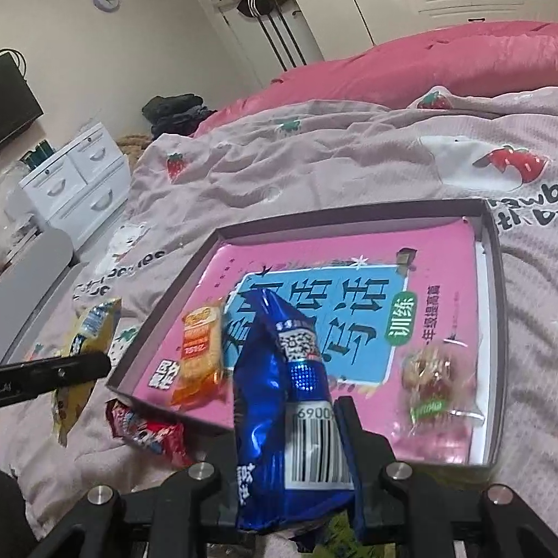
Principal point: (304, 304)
in camera coordinates (x right, y down, z forward), what is the position of the blue cookie pack? use centimeters.

(-0.2, 3.8, 7.5)

